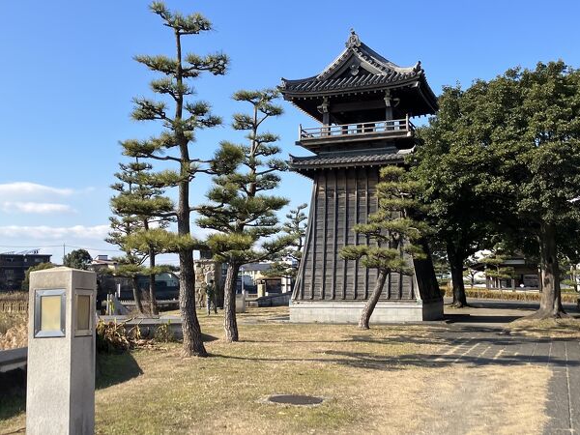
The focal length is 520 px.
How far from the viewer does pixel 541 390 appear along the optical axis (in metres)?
9.47

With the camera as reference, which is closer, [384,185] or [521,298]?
[384,185]

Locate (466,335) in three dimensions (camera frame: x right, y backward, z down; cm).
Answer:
(646, -1901, 434)

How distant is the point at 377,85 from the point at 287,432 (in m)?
20.8

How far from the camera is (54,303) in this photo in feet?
19.6

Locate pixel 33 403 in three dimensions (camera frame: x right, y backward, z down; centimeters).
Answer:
(-293, -600, 213)

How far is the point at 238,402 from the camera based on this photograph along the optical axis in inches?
325

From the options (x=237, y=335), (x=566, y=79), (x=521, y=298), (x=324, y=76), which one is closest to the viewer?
(x=237, y=335)

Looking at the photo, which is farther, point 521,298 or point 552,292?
point 521,298

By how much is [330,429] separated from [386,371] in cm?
493

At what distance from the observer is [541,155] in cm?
1745

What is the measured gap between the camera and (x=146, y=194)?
15118mm

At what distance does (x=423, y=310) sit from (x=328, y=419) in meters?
17.1

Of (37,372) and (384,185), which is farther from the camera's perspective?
(384,185)

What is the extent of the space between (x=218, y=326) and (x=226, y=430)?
15.7 m

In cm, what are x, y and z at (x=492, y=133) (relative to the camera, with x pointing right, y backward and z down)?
(770, -1971, -318)

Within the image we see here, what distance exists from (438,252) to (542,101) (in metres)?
25.9

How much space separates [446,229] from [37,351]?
20.1 m

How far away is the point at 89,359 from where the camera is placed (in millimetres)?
6290

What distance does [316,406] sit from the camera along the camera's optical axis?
811cm

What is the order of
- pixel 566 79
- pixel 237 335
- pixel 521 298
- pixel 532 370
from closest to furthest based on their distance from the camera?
pixel 532 370 < pixel 237 335 < pixel 566 79 < pixel 521 298

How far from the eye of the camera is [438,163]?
21.0m

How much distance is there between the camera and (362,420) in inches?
295
